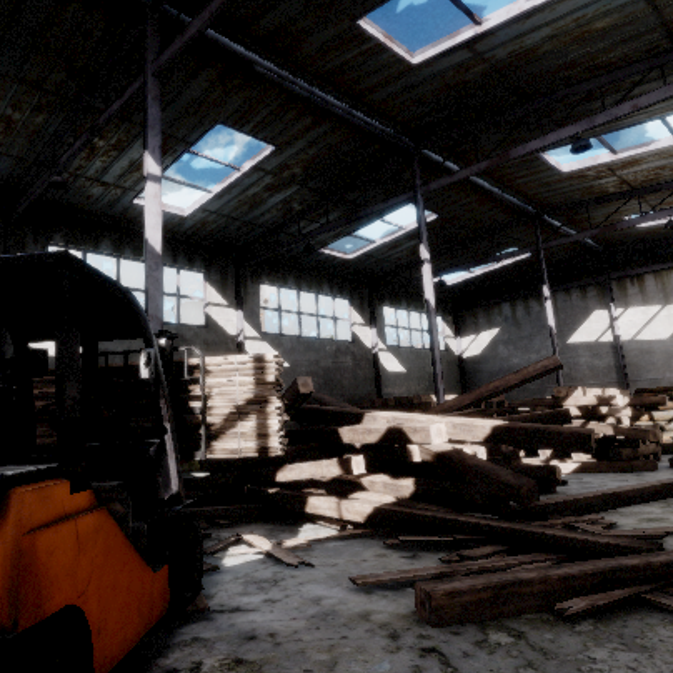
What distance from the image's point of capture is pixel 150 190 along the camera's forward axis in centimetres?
819

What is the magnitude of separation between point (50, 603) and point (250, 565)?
11.3 feet

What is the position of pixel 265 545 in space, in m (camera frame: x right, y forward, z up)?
(-0.81, 5.90, -2.29)

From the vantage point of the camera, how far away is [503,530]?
5.56m

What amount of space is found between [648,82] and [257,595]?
42.9 ft

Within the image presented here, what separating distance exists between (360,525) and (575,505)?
2827 mm

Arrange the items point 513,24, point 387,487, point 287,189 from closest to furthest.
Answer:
1. point 387,487
2. point 513,24
3. point 287,189

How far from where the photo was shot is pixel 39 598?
209cm

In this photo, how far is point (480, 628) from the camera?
3.70 metres

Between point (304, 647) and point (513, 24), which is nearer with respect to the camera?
point (304, 647)

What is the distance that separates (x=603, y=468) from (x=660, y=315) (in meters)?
15.7

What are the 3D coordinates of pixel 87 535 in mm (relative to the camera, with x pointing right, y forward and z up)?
(-1211, 2487, -955)

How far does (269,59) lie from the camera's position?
10.6 m

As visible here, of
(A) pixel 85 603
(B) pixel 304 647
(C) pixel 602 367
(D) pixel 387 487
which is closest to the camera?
(A) pixel 85 603

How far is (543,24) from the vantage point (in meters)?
10.00

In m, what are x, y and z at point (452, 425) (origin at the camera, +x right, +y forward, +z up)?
(1.51, 7.45, -1.18)

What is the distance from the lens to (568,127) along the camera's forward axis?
12106mm

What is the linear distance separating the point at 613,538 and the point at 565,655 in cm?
210

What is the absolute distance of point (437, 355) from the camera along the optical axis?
13.9 metres

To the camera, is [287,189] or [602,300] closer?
[287,189]

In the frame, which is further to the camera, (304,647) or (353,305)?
(353,305)

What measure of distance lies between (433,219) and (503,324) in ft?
38.3

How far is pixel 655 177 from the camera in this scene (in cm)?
1767
